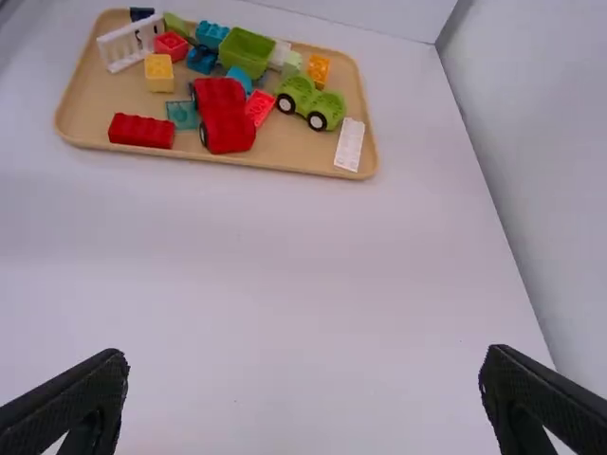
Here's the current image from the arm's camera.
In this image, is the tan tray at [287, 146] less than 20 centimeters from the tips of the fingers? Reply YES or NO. NO
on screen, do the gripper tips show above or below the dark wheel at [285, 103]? below
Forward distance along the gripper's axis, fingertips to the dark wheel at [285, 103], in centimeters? 45 centimeters
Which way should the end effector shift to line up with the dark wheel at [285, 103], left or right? left
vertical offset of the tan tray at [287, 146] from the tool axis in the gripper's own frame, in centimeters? 4 centimeters down
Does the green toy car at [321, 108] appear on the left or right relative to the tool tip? right
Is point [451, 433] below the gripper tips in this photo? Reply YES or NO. YES
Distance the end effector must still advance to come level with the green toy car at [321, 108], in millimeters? 437 millimeters
